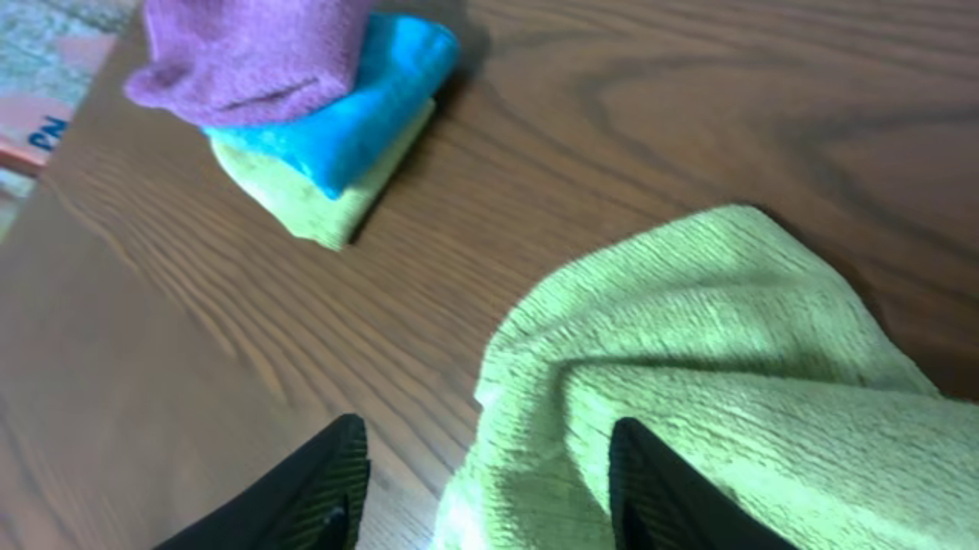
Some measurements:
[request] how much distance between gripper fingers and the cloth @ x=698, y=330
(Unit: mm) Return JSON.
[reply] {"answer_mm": 125}
